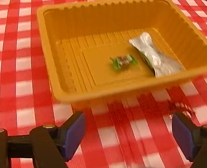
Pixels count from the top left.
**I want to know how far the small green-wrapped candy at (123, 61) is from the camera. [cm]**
The camera is 39.3 cm from the small green-wrapped candy at (123, 61).

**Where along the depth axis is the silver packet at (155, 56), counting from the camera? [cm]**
39.4 cm from the camera.

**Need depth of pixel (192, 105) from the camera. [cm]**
Somewhere near 36.5 cm.

